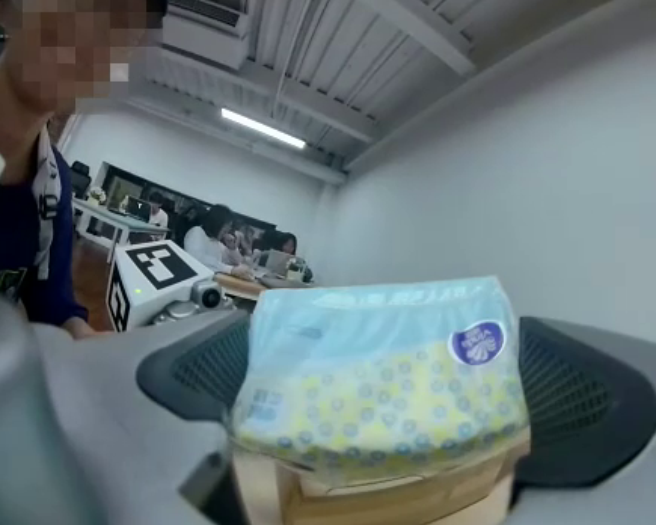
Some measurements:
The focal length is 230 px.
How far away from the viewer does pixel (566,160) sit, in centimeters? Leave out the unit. 67.4
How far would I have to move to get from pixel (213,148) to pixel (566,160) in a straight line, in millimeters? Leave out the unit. 4864
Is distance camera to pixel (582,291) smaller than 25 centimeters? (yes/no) No.
